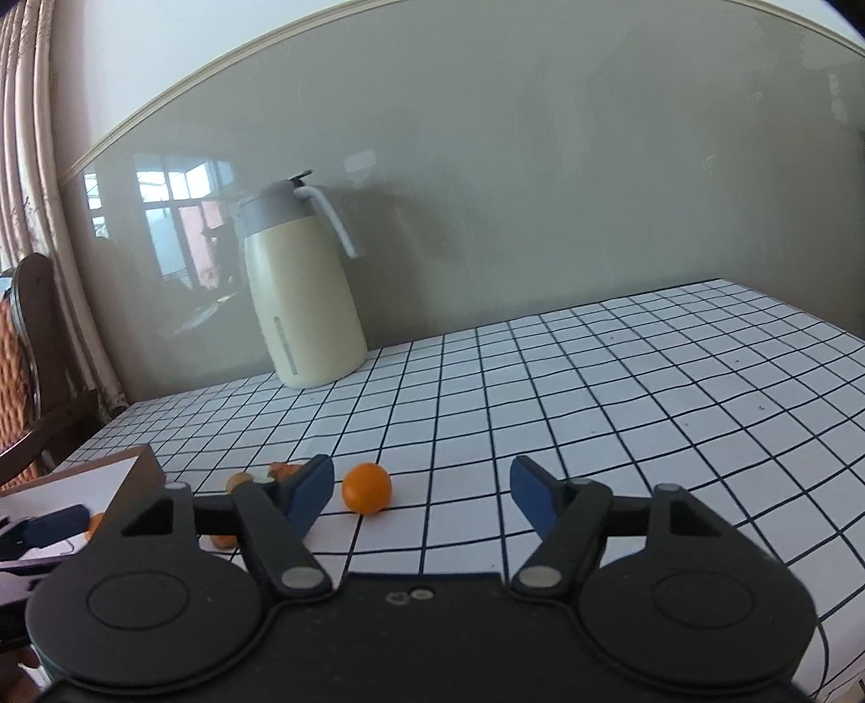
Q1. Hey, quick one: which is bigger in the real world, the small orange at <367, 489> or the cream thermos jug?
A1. cream thermos jug

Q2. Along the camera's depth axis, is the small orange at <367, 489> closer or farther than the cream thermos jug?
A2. closer

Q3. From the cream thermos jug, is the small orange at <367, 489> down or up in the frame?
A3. down

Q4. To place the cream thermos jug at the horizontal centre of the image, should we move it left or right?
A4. right

